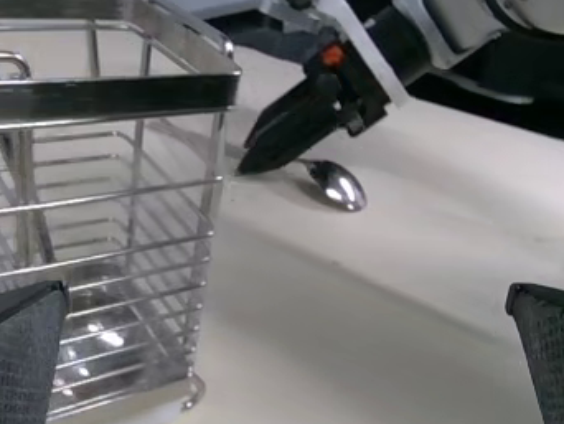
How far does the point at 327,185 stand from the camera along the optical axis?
0.422 metres

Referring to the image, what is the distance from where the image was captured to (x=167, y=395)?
0.236 meters

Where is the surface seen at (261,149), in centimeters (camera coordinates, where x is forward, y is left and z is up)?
(42.7, 1.4, 4.0)

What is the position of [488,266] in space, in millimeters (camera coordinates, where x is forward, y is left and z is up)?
(395, -121, -33)

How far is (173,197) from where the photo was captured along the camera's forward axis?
0.202m

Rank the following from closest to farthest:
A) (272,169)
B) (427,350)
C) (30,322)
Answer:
(30,322), (427,350), (272,169)

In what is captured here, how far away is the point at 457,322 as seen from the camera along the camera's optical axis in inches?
13.23

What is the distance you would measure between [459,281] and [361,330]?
0.086m

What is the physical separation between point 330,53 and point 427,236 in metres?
0.127

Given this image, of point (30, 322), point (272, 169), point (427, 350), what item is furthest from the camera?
point (272, 169)

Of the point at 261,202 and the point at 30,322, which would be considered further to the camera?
the point at 261,202

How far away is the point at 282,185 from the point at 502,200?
6.59 inches

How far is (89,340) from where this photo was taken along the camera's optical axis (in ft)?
0.694

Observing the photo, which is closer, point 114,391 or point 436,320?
point 114,391

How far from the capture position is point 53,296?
0.303 feet

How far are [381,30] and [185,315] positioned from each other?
254mm

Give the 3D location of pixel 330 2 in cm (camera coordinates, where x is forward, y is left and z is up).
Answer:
(38.8, -2.7, 12.0)

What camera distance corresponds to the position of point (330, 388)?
0.274m

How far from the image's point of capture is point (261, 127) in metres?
0.430

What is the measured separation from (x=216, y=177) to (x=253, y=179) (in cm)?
23.7

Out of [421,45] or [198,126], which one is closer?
[198,126]

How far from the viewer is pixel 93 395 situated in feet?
0.720

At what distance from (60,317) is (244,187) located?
32.5cm
